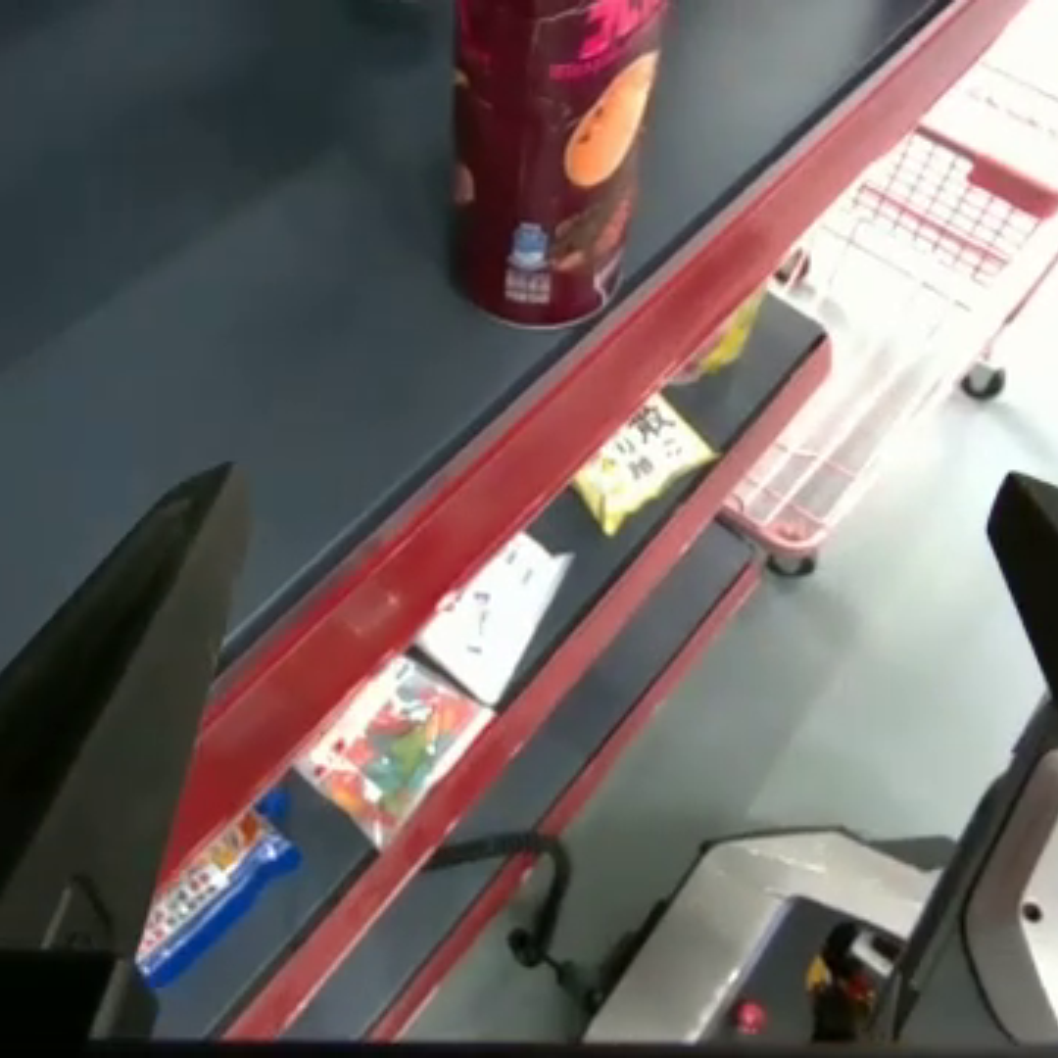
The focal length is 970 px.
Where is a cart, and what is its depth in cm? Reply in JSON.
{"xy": [1015, 201], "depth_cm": 78.1}
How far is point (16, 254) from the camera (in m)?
0.368
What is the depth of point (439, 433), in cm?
34.1
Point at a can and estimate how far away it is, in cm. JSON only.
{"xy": [559, 57], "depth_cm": 28.5}
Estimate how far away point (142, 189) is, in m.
0.389
